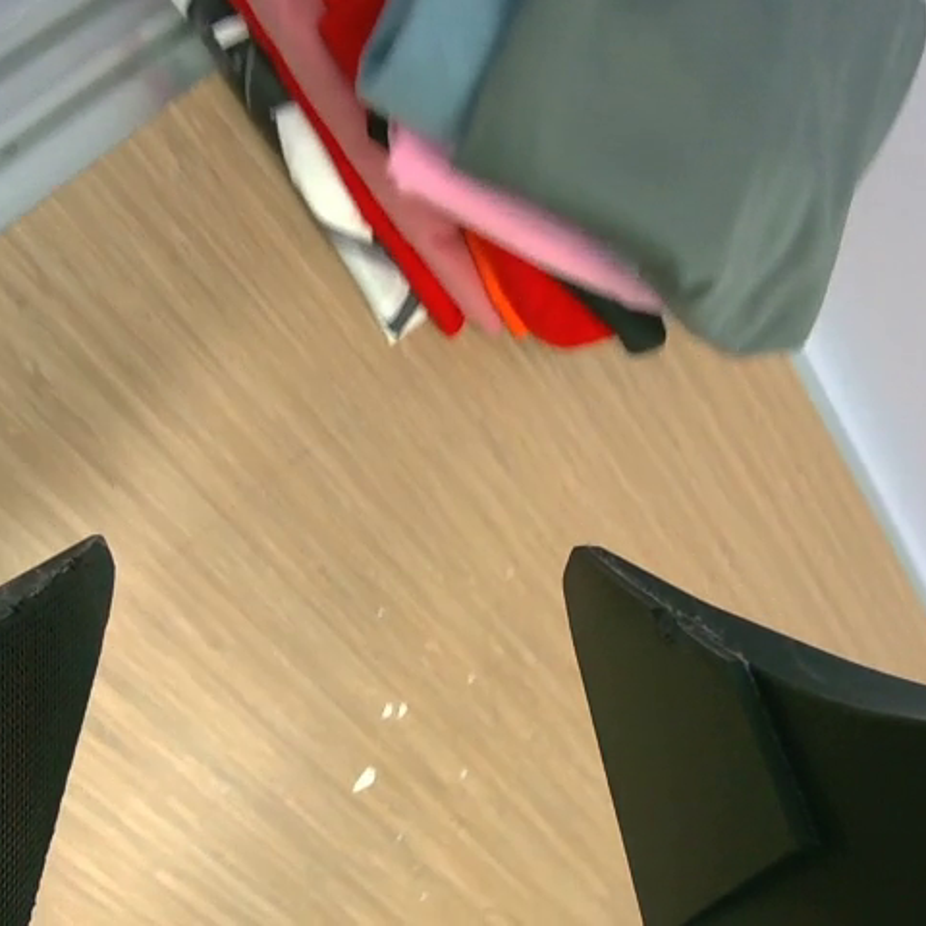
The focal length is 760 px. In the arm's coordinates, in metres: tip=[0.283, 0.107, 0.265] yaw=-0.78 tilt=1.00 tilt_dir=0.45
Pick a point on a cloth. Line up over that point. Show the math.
Cloth: pixel (705, 134)
Going straight down, the gripper lands at: (110, 520)
Offset right in the image ≈ 0.181 m
Offset up in the image ≈ 0.151 m
Image right, in the arm's axes = (cos(yaw), sin(yaw)) = (cos(-0.78), sin(-0.78)) = (0.711, -0.703)
Image up, in the arm's axes = (-sin(yaw), cos(yaw)) = (0.703, 0.711)
Move = offset right * image right + offset up * image up = 0.181 * (0.711, -0.703) + 0.151 * (0.703, 0.711) = (0.235, -0.020) m
New position = tip + move = (0.283, 0.107) + (0.235, -0.020) = (0.518, 0.087) m
Distance to move = sqrt(0.235^2 + (-0.020)^2) = 0.236 m
Lined up before the move (within 0.02 m)? 0.236 >= 0.02, so no
